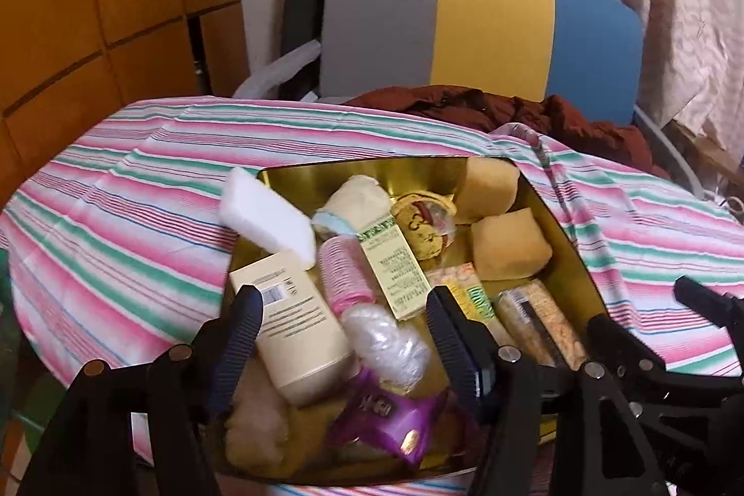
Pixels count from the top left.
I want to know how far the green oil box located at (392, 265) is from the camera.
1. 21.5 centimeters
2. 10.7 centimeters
1

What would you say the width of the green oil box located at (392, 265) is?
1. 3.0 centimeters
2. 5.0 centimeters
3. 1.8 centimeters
1

